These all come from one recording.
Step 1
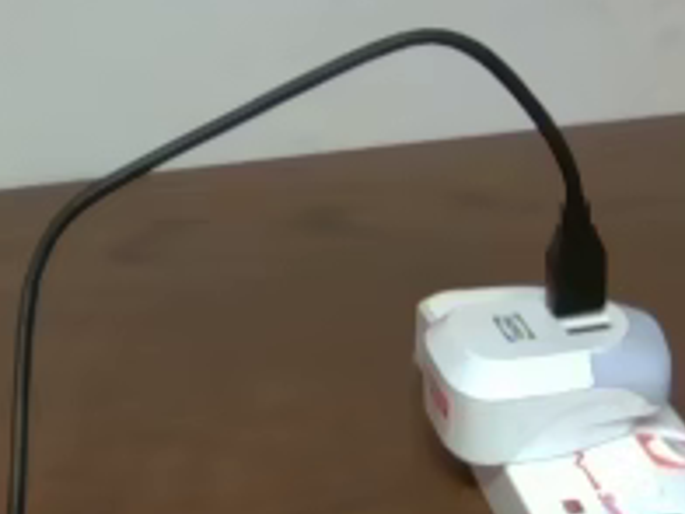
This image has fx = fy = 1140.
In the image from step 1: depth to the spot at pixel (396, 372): 0.438 m
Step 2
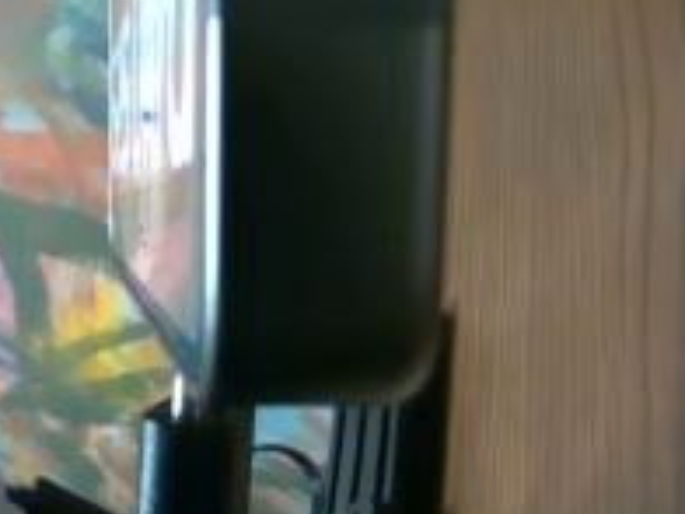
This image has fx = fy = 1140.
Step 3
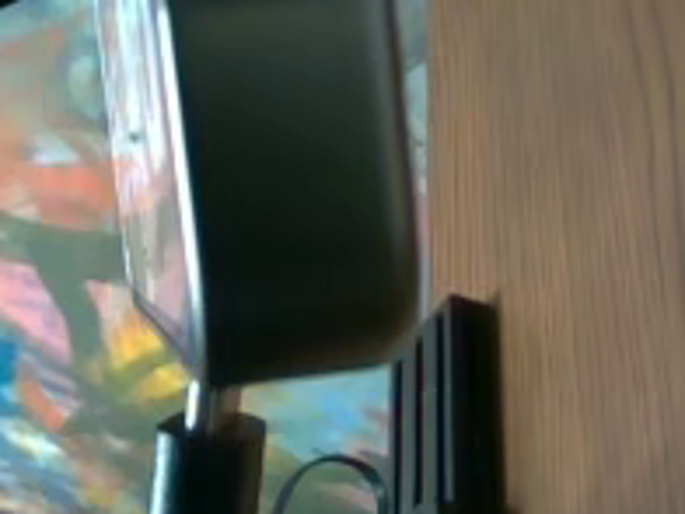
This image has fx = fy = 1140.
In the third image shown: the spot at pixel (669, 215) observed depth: 0.424 m
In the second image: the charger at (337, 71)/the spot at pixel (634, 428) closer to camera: the charger at (337, 71)
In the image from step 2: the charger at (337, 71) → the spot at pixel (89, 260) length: 1.123 m
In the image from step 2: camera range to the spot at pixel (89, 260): 1.139 m
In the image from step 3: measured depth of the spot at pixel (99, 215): 1.078 m
